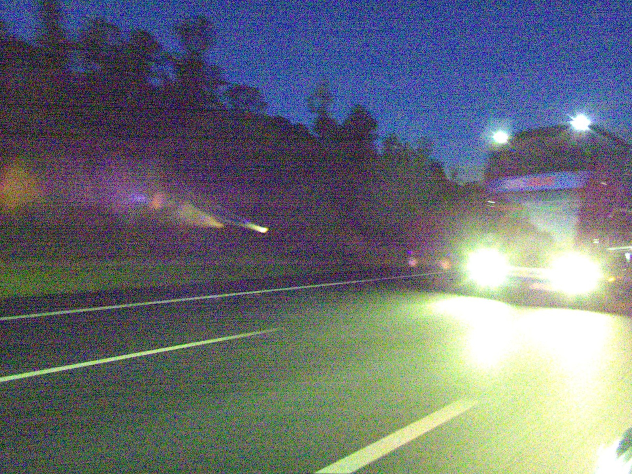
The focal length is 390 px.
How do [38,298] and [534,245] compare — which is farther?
[38,298]

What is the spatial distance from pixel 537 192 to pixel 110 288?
12.1m

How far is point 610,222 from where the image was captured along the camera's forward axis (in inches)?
336

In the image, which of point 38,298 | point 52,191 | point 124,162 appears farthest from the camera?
point 124,162

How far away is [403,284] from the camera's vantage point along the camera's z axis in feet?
39.2

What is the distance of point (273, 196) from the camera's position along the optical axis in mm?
25431

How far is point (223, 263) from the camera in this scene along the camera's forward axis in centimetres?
1514

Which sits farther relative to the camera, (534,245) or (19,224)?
(19,224)

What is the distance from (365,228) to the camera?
25.6 m

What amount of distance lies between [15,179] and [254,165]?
12191 mm

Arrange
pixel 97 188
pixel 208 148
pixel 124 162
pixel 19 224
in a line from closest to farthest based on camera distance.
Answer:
1. pixel 19 224
2. pixel 97 188
3. pixel 124 162
4. pixel 208 148

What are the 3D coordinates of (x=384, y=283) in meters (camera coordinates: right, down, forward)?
(2.19, 1.42, 12.54)

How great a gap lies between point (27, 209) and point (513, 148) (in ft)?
55.7

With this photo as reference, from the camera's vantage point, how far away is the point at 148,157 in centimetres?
2401

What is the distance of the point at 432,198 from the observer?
36891mm

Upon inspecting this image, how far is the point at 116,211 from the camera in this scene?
1690cm

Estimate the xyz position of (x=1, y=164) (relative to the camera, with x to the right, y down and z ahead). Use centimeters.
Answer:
(-1415, -313, 1800)

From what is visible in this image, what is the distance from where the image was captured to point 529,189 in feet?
29.7

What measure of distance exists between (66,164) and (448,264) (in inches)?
799

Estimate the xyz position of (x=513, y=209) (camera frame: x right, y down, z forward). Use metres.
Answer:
(5.47, -0.73, 10.68)

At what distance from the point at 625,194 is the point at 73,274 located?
15.2m

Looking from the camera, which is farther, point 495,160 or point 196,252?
point 196,252

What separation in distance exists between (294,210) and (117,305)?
54.6 ft
